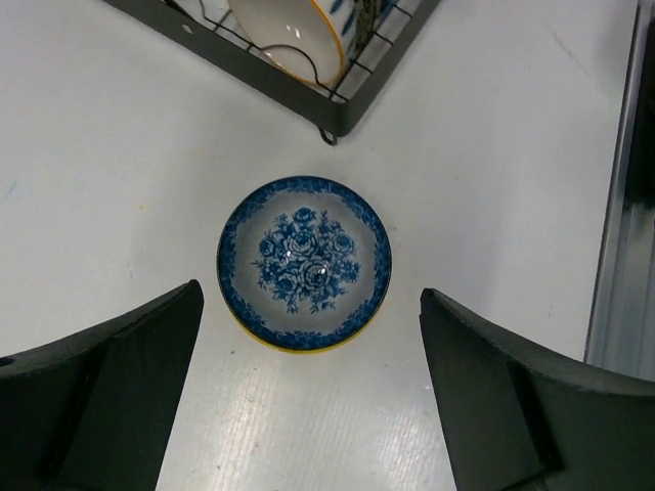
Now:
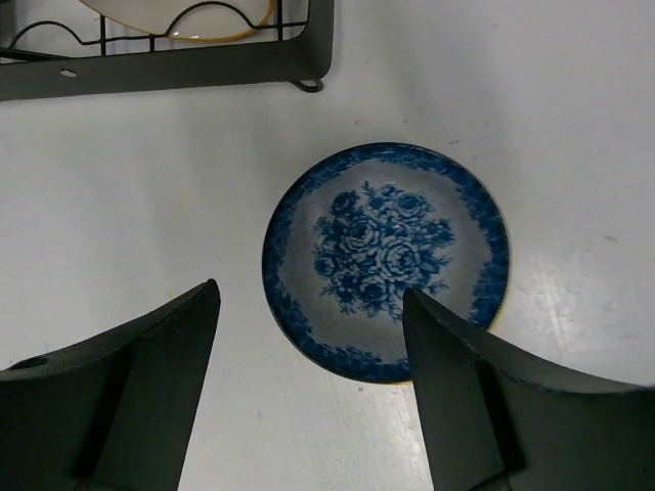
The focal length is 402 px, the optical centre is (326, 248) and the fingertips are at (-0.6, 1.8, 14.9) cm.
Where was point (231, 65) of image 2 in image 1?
[291, 93]
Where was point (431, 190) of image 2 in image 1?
[360, 240]
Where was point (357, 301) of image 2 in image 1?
[272, 284]
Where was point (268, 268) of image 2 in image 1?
[235, 217]
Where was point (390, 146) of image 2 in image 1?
[353, 194]
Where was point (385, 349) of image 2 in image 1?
[270, 321]
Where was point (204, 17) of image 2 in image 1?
[291, 57]
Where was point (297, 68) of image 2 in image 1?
[327, 121]
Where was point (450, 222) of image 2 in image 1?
[360, 268]
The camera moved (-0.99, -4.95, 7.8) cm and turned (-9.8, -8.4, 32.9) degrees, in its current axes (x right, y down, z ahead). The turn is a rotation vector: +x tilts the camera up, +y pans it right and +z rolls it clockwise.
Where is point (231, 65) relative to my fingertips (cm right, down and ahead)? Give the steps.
Match in image 1: (291, 93)
Lens distortion: small
Corrected for the turn = (291, 93) rotated by (9.8, 8.4, -32.9) degrees = (243, 46)
Disparity in y = 46 − 65 = -19 px
Pixels from centre = 46 − 248 = -202 px
Depth = (focal length × move down − pixels from centre × move ahead) ÷ disparity = (402 × (-4.95) − (-202) × 7.8) ÷ (-19) = (-1989.9 − (-1575.6)) ÷ (-19) = -414.3 ÷ (-19) = 21.8 cm
Right of the camera = (x − centre x) × depth ÷ focal length = (231 − 326) × 21.8 ÷ 402 = -5.2 cm
Down from the camera = (y − centre y) × depth ÷ focal length = (65 − 248) × 21.8 ÷ 402 = -9.9 cm
Offset = (right, down, depth) − fingertips = (-5.2, -9.9, 21.8) − (-0.6, 1.8, 14.9) = (-4.6, -11.7, 6.9) cm
Between the fingers? no
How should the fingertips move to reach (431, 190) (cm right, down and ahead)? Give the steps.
Match in image 1: (360, 240)
Lens distortion: small
Corrected for the turn = (360, 240) rotated by (9.8, 8.4, -32.9) degrees = (389, 138)
Disparity in y = 138 − 190 = -52 px
Pixels from centre = 138 − 248 = -110 px
Depth = (focal length × move down − pixels from centre × move ahead) ÷ disparity = (402 × (-4.95) − (-110) × 7.8) ÷ (-52) = (-1989.9 − (-858)) ÷ (-52) = -1131.9 ÷ (-52) = 21.8 cm
Right of the camera = (x − centre x) × depth ÷ focal length = (431 − 326) × 21.8 ÷ 402 = 5.7 cm
Down from the camera = (y − centre y) × depth ÷ focal length = (190 − 248) × 21.8 ÷ 402 = -3.1 cm
Offset = (right, down, depth) − fingertips = (5.7, -3.1, 21.8) − (-0.6, 1.8, 14.9) = (6.3, -4.9, 6.9) cm
Between the fingers? no
